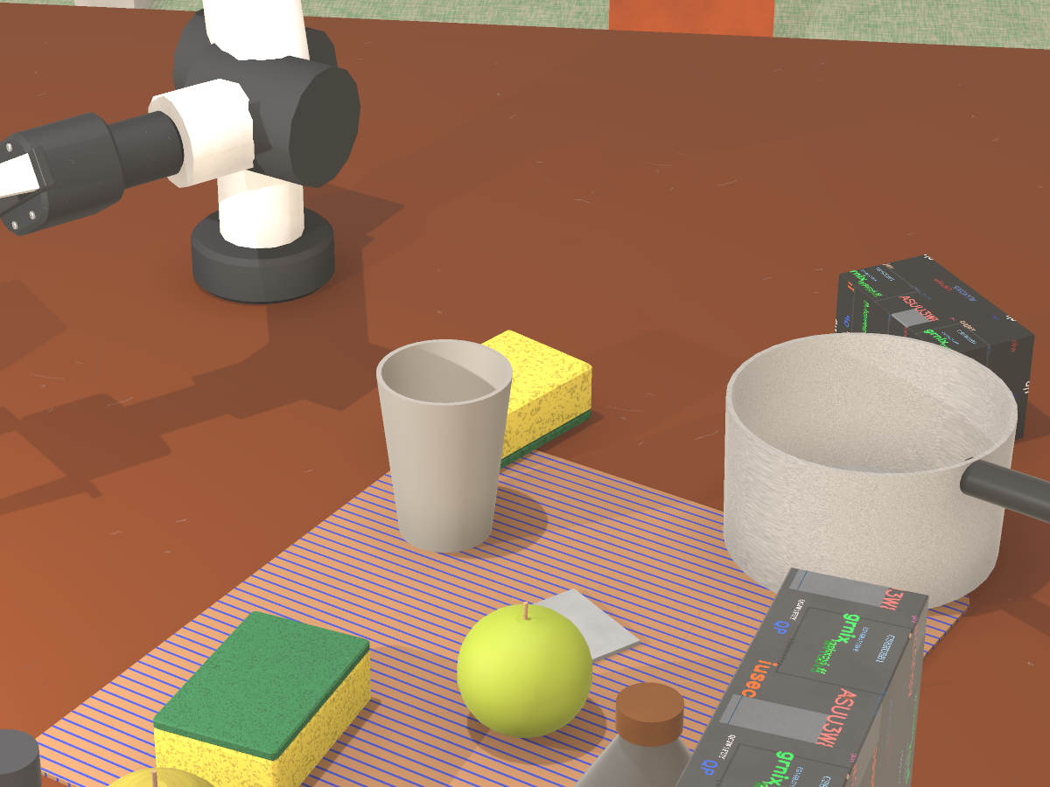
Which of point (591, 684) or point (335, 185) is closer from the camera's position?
point (591, 684)

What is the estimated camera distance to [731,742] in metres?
1.00

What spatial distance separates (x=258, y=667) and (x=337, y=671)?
0.04m

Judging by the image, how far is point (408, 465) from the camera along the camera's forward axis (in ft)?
5.33

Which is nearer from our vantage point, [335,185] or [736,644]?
[736,644]

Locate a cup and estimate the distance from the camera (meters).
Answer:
(444,439), 1.603 meters

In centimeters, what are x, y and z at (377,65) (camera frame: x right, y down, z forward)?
(-12.3, -27.4, 230.9)

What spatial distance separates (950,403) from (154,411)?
20.18 inches

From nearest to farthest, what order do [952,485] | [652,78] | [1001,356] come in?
[952,485] < [1001,356] < [652,78]

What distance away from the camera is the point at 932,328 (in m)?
1.75

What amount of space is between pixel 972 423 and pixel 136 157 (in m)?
0.53

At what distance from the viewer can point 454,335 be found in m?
1.90

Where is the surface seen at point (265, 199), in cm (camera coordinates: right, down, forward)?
(-17.9, -13.4, 191.4)

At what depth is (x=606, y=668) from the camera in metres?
1.55

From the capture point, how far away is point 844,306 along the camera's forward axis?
1.82m

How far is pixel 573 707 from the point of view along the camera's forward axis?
1471 mm

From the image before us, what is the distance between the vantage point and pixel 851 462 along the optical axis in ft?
5.70

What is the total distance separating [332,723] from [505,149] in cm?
78.4
